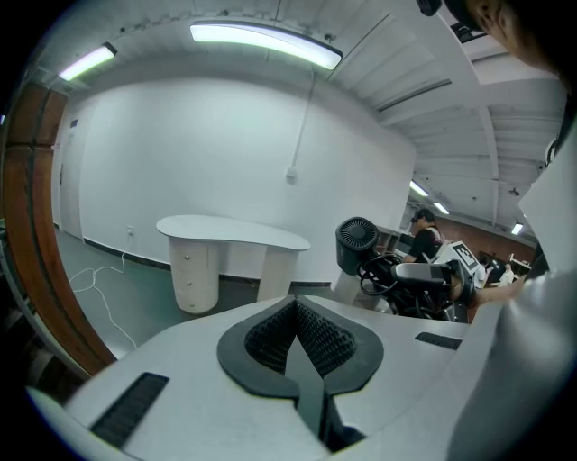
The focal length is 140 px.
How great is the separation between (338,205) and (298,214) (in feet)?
1.652

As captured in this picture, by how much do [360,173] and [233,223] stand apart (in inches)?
61.50

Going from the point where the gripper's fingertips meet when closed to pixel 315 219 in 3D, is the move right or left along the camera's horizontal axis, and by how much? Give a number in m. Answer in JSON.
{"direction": "right", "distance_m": 0.288}

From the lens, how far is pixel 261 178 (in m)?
1.287

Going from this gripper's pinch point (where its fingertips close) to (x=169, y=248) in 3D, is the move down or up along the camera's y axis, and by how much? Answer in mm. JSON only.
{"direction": "down", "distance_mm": 72}

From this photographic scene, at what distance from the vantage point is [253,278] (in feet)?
5.146

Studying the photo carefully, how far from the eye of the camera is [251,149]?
118.1 cm

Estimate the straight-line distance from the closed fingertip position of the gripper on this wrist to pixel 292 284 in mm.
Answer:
1751

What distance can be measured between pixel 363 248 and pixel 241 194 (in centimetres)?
130.0

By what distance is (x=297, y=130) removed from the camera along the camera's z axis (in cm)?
121.7

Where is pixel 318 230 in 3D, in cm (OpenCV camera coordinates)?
(33.7, 0.1, 159.2)

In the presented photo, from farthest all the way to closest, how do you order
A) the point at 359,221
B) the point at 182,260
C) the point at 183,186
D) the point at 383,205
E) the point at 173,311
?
the point at 383,205 > the point at 183,186 > the point at 173,311 > the point at 182,260 > the point at 359,221

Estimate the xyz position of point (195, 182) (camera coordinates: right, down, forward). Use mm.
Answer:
(-934, -470, 1140)

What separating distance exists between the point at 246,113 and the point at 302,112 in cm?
57.4

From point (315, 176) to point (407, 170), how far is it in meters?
1.673

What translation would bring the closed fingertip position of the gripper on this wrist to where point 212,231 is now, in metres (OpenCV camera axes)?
(-0.555, -0.040, 0.771)

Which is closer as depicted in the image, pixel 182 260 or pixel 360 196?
pixel 182 260

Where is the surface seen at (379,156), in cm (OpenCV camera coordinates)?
(118.4, -98.8, 149.7)

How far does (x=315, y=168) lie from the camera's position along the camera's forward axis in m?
1.379

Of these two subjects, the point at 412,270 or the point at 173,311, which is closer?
the point at 412,270

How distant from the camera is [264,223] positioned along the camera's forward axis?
1424 mm

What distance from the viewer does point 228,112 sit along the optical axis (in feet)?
3.337

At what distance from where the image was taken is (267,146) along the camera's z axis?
1.208 metres

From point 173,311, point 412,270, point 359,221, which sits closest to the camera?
point 412,270

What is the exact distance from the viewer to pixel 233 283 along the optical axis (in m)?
1.484

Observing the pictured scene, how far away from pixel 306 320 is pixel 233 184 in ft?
4.537

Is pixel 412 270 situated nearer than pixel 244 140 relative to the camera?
Yes
